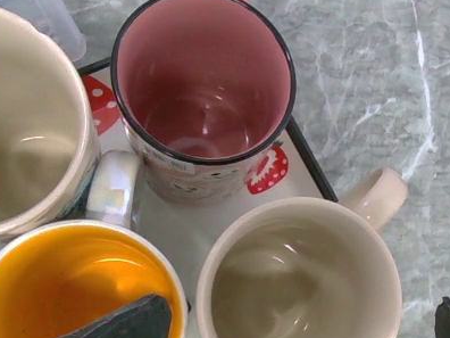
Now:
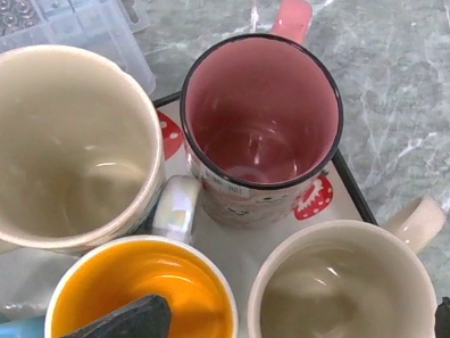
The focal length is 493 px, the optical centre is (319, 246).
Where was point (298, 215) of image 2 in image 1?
[252, 189]
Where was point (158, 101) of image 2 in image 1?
[91, 66]
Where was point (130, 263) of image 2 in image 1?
[63, 250]
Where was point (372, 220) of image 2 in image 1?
[330, 194]
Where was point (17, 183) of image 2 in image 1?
out of view
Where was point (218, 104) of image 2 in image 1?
[156, 69]
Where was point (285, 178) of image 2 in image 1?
[236, 150]
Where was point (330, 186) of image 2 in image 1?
[284, 156]
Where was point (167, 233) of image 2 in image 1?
[104, 217]
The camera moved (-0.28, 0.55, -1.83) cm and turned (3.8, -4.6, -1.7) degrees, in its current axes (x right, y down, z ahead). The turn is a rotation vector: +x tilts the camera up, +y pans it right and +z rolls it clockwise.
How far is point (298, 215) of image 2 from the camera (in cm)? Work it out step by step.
Match in image 1: (252, 189)
Lens distortion: small
Without the rotation = (252, 189) rotated by (-3.8, 4.6, 1.7) degrees = (293, 221)
Shift in y = 221 - 215 = 6 px, too small to triangulate
Estimated depth ≈ 37.6 cm
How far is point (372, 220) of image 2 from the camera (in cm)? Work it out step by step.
Match in image 1: (330, 194)
Lens distortion: small
Without the rotation = (330, 194) rotated by (-3.8, 4.6, 1.7) degrees = (371, 228)
Shift in y = 228 - 220 = 8 px, too small to triangulate
Estimated depth ≈ 37.7 cm
